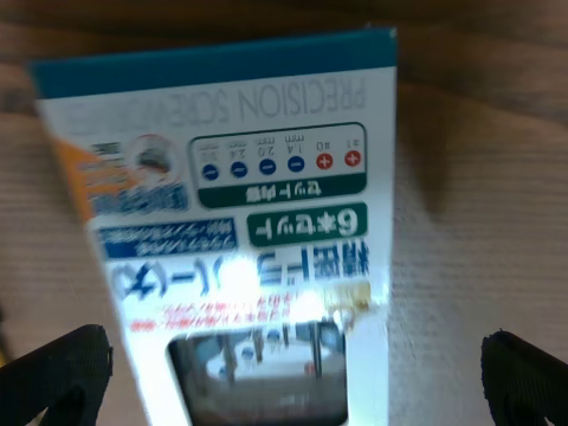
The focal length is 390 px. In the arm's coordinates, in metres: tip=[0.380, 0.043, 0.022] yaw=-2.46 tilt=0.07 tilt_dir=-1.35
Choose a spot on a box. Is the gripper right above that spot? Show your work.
Box: at (225, 141)
Where the gripper would land: (292, 325)
Error right in the picture ≈ -0.014 m
Error up in the picture ≈ 0.050 m
Picture right, in the arm's axes = (cos(yaw), sin(yaw)) = (cos(-2.46), sin(-2.46)) = (-0.777, -0.630)
Picture up, in the arm's axes = (-sin(yaw), cos(yaw)) = (0.630, -0.777)
Move = error right · picture right + error up · picture up = -0.014 · (-0.777, -0.630) + 0.050 · (0.630, -0.777) = (0.042, -0.030) m
New position = tip + move = (0.380, 0.043) + (0.042, -0.030) = (0.422, 0.013) m
Distance to move = √(0.042² + (-0.030)²) = 0.052 m
Lined up (within 0.02 m)? 0.052 ≥ 0.02, so no
